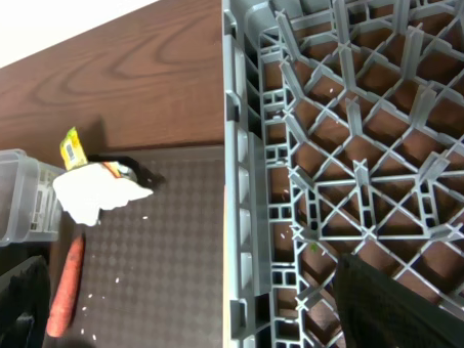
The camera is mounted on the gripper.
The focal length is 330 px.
Would the hand remain short of the grey rack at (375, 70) following a 10 centimeters forward move along its axis? Return JSON.
Answer:
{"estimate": true}
Give the horizontal offset in the image from the fingertips to the grey rack. Give it in cm. Return JSON. Count right as positive.
Answer:
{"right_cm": 18.9}
Point the gripper at the grey rack: going by the camera picture, up or down? Return JSON.
Answer:
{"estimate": "up"}
